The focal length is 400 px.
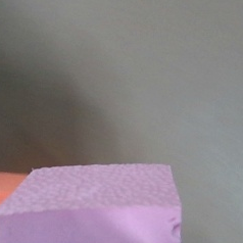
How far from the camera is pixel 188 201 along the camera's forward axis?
0.29m

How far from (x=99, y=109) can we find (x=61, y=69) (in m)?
0.04

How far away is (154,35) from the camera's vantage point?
0.28 meters

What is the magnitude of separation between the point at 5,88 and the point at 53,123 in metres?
0.04

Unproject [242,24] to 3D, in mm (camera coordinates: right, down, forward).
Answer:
(87, -70, 282)

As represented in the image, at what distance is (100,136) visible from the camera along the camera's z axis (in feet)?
0.94

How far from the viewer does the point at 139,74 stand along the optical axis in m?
0.28

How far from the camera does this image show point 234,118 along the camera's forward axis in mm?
285

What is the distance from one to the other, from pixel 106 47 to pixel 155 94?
49 millimetres

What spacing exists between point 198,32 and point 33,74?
0.12 metres

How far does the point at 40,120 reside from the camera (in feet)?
0.94

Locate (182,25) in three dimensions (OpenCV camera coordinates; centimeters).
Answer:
(4.4, -6.9, 28.3)

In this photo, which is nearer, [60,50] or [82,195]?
[82,195]

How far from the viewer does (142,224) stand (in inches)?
4.72

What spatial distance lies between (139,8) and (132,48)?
1.15 inches

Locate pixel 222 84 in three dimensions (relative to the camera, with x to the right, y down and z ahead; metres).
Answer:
(0.072, -0.027, 0.284)

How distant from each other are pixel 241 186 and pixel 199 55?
9.9cm

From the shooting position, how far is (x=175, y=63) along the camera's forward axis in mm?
284

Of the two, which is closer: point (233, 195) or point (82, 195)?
point (82, 195)

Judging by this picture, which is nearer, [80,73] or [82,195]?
[82,195]

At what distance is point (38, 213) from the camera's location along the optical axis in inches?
4.69
